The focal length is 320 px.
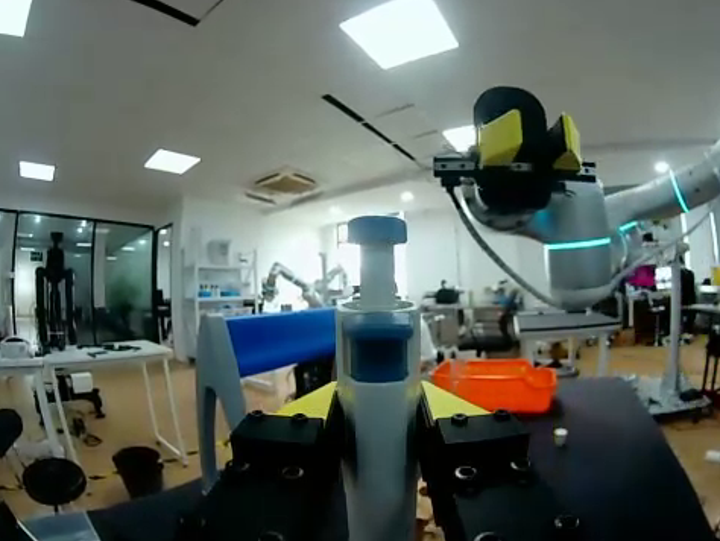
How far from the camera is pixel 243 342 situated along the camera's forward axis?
32.8 centimetres

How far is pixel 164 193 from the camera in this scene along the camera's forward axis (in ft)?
14.128

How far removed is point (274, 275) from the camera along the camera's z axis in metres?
3.057

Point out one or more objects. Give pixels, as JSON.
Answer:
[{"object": "pipette", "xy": [375, 494]}, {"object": "plunger", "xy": [375, 230]}]

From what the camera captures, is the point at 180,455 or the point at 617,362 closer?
the point at 180,455

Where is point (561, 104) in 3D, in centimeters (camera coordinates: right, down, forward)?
(185.7, -155.6, 228.5)

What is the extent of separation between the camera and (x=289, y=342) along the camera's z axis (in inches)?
15.20

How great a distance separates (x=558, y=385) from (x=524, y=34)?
84.17 inches

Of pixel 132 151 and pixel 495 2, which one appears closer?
pixel 495 2

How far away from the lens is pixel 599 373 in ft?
5.292

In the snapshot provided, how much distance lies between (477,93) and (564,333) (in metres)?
2.046

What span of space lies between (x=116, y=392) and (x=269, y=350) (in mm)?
3553

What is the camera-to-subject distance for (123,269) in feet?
15.173

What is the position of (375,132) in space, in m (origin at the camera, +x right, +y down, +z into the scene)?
(0.153, -1.411, 3.105)

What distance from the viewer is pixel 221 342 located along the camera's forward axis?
11.89 inches

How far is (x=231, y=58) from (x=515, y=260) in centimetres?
488.8

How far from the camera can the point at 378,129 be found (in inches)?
120.76

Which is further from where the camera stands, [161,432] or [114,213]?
[114,213]
